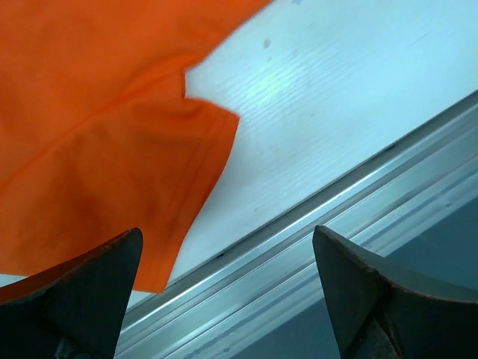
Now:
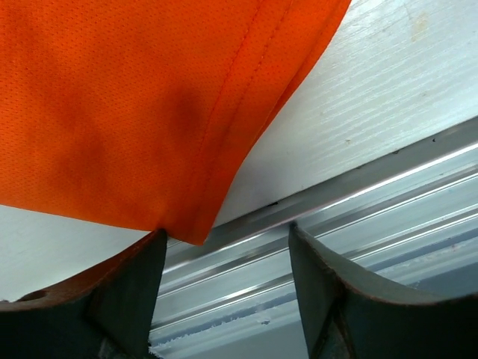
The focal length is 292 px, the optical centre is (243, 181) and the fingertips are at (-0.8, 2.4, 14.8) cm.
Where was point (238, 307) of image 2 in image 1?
[203, 340]
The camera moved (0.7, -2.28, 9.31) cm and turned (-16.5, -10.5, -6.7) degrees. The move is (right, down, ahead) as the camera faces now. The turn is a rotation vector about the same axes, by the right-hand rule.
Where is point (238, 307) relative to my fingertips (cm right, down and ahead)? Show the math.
Match in image 1: (203, 340)
Lens distortion: small
Without the rotation = (203, 340) rotated by (16.5, 10.5, 6.7) degrees = (247, 240)
Disparity in y = 240 − 307 = -67 px
Pixels from centre = 240 − 181 = 59 px
Depth = (focal length × move down − pixels from centre × move ahead) ÷ disparity = (292 × (-2.28) − 59 × 9.31) ÷ (-67) = (-665.76 − 549.29) ÷ (-67) = -1215.05 ÷ (-67) = 18.1 cm
Right of the camera = (x − centre x) × depth ÷ focal length = (238 − 243) × 18.1 ÷ 292 = -0.3 cm
Down from the camera = (y − centre y) × depth ÷ focal length = (307 − 181) × 18.1 ÷ 292 = 7.8 cm
From the fingertips = (right, down, depth) − fingertips = (-0.3, 7.8, 18.1) − (-0.8, 2.4, 14.8) = (0.5, 5.4, 3.3) cm
Between the fingers? no
